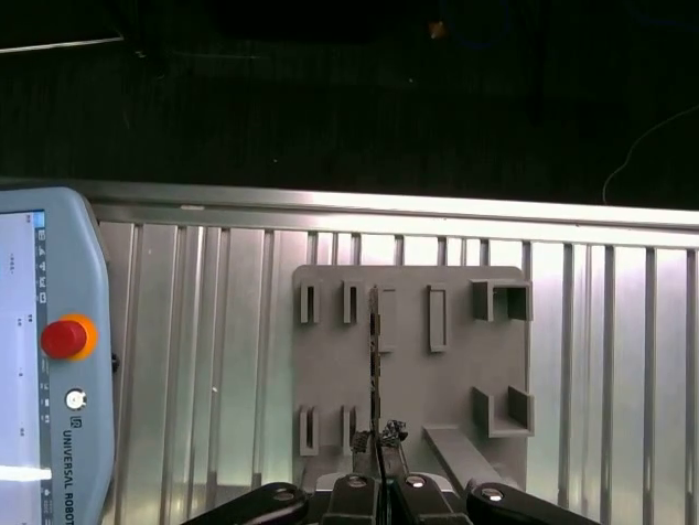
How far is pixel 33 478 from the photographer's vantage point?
0.34 metres

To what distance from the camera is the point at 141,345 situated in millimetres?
386

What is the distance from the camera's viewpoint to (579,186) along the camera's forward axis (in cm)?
120.7

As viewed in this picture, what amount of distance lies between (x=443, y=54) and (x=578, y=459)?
111.4cm

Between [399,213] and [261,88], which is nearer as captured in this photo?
[399,213]

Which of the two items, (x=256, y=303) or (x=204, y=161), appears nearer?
(x=256, y=303)

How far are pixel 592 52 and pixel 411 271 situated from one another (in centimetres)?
120.8

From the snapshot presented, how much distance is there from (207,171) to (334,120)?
36.7 centimetres

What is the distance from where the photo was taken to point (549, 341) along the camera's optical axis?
399 millimetres

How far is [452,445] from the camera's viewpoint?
33.9 centimetres

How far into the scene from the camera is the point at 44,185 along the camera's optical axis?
36.0 centimetres

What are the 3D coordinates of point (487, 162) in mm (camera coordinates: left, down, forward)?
(-377, -273, 1195)

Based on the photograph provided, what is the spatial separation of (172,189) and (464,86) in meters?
1.03

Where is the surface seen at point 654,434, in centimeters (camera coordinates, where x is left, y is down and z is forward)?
(-28.2, 15.8, 39.9)

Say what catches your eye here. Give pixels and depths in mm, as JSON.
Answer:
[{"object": "fixture plate", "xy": [411, 383], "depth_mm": 387}, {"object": "slatted table", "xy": [195, 360], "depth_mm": 388}]

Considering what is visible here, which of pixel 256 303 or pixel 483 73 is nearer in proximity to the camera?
pixel 256 303

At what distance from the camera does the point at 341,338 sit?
0.39m

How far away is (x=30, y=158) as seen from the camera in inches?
45.97
